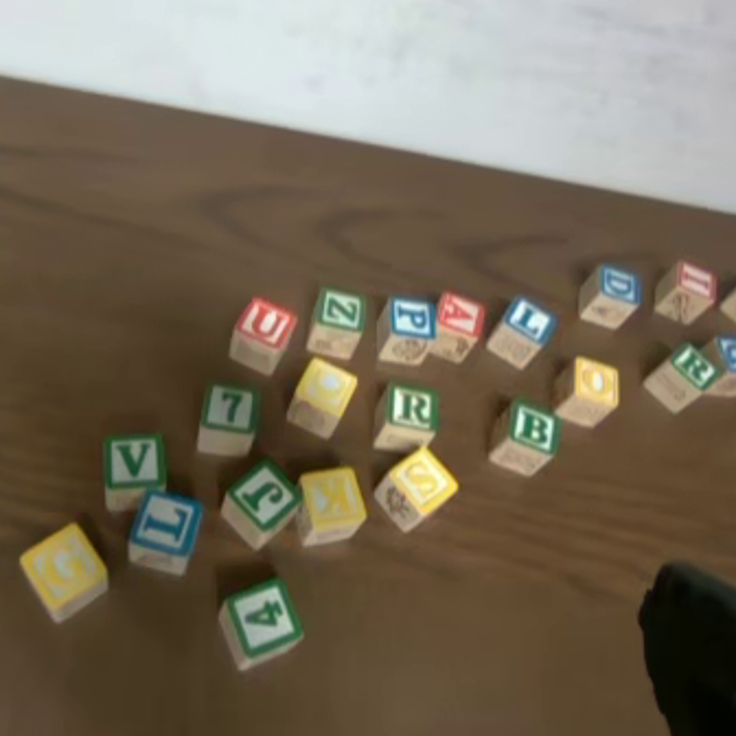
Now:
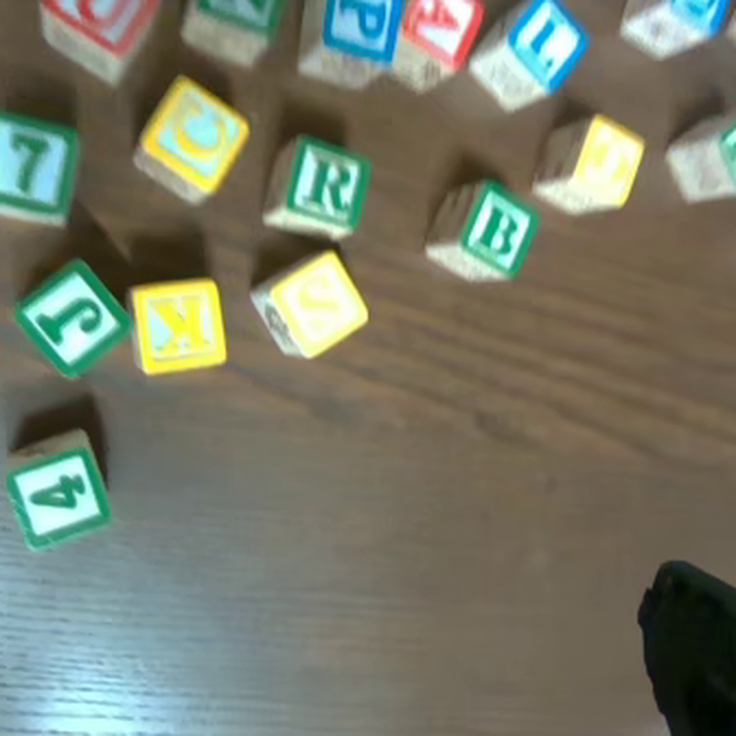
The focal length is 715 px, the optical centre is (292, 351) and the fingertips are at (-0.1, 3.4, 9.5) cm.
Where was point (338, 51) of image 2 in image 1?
[403, 336]
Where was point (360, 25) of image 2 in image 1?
[412, 322]
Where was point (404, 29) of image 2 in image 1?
[439, 322]
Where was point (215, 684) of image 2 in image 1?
out of view
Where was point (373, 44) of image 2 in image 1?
[422, 331]
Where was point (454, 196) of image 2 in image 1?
[498, 420]
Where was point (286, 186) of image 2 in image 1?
[386, 413]
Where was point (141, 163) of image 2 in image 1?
[292, 414]
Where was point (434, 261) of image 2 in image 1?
[497, 465]
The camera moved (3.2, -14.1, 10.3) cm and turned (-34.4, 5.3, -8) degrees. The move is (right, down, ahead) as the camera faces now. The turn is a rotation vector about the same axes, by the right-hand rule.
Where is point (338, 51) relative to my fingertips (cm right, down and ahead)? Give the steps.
Match in image 1: (403, 336)
Lens distortion: small
Corrected for the turn = (403, 336) rotated by (34.4, -5.3, 8) degrees = (387, -140)
Parallax in y = -140 - 51 = -191 px
Pixels from centre = -140 - 351 = -491 px
Depth = (focal length × move down - pixels from centre × move ahead) / parallax = (715 × (-14.1) - (-491) × 10.3) / (-191) = (-10081.5 - (-5057.3)) / (-191) = -5024.2 / (-191) = 26.3 cm
Right of the camera = (x - centre x) × depth / focal length = (338 - 292) × 26.3 / 715 = 1.7 cm
Down from the camera = (y - centre y) × depth / focal length = (51 - 351) × 26.3 / 715 = -11.0 cm
Offset = (right, down, depth) - fingertips = (1.7, -11.0, 26.3) - (-0.1, 3.4, 9.5) = (1.8, -14.4, 16.8) cm
If I closed now, would that point be between the fingertips? no
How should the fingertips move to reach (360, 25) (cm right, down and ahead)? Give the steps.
Match in image 1: (412, 322)
Lens distortion: small
Corrected for the turn = (412, 322) rotated by (34.4, -5.3, 8) degrees = (402, -158)
Parallax in y = -158 - 25 = -183 px
Pixels from centre = -158 - 351 = -509 px
Depth = (focal length × move down - pixels from centre × move ahead) / parallax = (715 × (-14.1) - (-509) × 10.3) / (-183) = (-10081.5 - (-5242.7)) / (-183) = -4838.8 / (-183) = 26.4 cm
Right of the camera = (x - centre x) × depth / focal length = (360 - 292) × 26.4 / 715 = 2.5 cm
Down from the camera = (y - centre y) × depth / focal length = (25 - 351) × 26.4 / 715 = -12.0 cm
Offset = (right, down, depth) - fingertips = (2.5, -12.0, 26.4) - (-0.1, 3.4, 9.5) = (2.6, -15.4, 16.9) cm
If I closed now, would that point be between the fingertips? no
